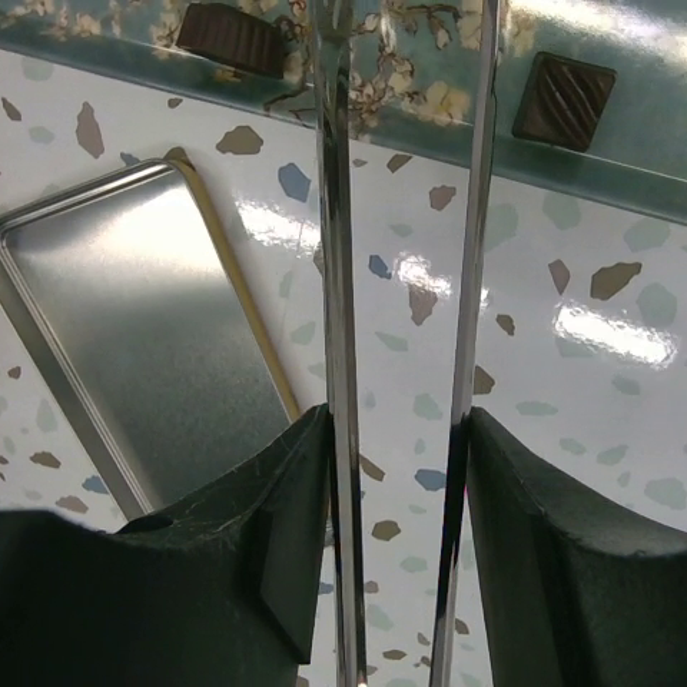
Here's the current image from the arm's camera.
Question: The chocolate at (568, 92) is how far from the camera?
Answer: 17.1 centimeters

Question: Determine whether the chocolate at (568, 92) is narrower than 5 centimeters.
Answer: yes

Question: What is the Euclidean distance between the chocolate at (568, 92) and the tray at (110, 282)?
Answer: 20.7 centimeters

